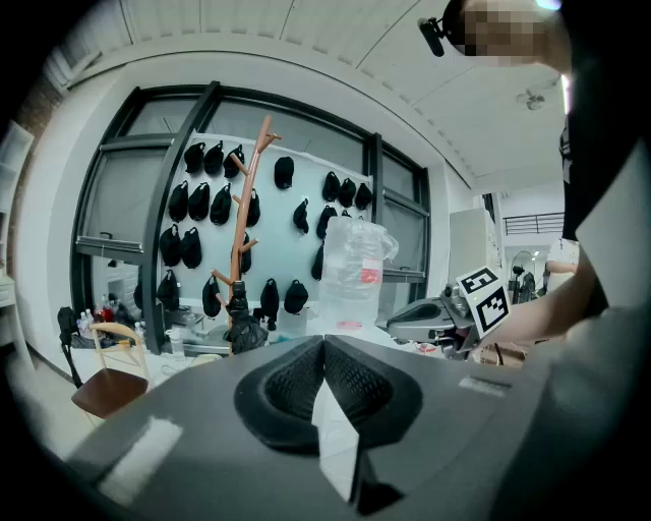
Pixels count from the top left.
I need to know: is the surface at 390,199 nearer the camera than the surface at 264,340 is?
nope
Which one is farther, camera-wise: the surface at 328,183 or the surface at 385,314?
the surface at 385,314
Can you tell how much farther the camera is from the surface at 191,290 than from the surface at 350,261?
about 26.3cm
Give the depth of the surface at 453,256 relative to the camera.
about 145.7cm
